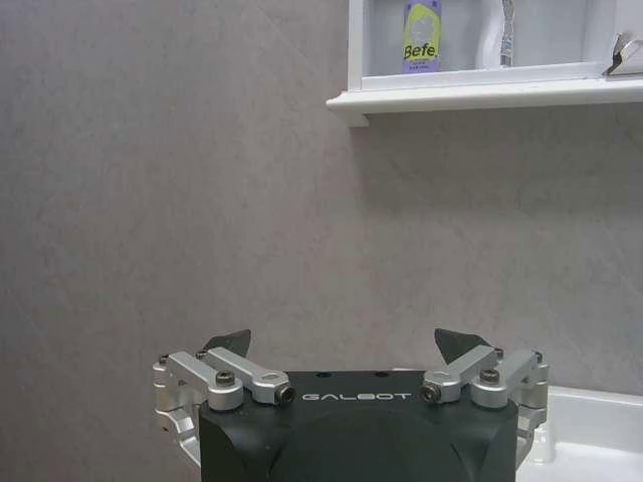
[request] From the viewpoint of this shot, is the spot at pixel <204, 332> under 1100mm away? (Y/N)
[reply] Y
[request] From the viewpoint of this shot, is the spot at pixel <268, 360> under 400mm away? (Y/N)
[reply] N
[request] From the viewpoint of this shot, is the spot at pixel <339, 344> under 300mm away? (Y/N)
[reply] N
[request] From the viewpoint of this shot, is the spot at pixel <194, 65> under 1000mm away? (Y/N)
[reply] Y
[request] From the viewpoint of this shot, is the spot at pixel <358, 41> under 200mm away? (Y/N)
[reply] N
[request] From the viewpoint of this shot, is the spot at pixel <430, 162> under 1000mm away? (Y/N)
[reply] Y
